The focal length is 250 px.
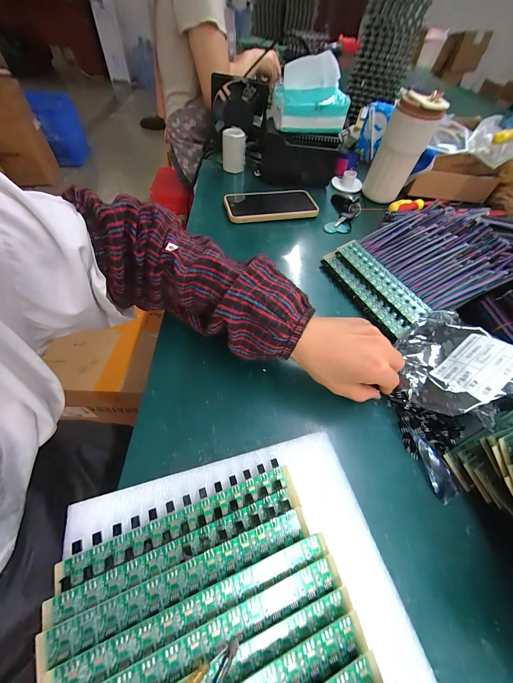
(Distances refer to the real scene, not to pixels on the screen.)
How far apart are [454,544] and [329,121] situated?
615 millimetres

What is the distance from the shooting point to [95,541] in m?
0.171

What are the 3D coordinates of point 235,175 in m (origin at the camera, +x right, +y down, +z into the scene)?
(-0.044, -0.353, 0.538)

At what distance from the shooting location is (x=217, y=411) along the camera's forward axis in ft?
0.827

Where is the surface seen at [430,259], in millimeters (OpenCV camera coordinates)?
(241, -114, 350)

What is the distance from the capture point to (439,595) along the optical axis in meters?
0.187

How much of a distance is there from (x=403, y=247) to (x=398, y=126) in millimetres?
234

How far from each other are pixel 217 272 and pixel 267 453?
17.2 cm

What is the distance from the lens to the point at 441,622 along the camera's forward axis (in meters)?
0.179

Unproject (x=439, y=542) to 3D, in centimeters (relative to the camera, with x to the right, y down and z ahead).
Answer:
(14.9, 16.4, 20.5)

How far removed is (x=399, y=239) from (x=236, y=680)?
46.5 cm

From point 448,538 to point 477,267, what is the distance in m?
0.313

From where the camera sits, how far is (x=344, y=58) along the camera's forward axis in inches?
72.30

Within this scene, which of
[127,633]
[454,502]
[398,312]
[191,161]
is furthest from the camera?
[191,161]

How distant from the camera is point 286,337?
224 millimetres

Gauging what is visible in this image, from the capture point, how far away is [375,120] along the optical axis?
59.1 cm

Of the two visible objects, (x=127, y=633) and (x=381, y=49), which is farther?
(x=381, y=49)

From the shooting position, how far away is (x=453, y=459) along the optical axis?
23.8 cm

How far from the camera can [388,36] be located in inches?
26.39

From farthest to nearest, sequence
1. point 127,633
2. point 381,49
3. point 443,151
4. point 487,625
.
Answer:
point 381,49 > point 443,151 > point 487,625 > point 127,633

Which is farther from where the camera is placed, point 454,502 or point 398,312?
point 398,312

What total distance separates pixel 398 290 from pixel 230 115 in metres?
0.610
